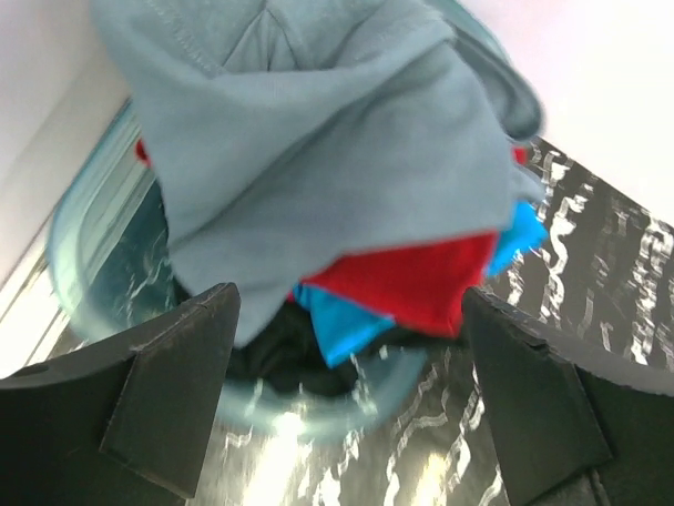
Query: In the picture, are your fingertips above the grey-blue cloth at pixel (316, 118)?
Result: No.
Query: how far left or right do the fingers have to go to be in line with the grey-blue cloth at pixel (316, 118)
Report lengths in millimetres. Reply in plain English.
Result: The lateral offset of the grey-blue cloth at pixel (316, 118) from the gripper fingertips is 20 millimetres to the left.
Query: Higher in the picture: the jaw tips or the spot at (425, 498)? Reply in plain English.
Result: In the picture, the jaw tips appear higher than the spot at (425, 498).
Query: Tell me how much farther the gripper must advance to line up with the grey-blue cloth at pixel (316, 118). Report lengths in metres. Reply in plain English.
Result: To be level with the grey-blue cloth at pixel (316, 118), the gripper must still advance 0.112 metres.
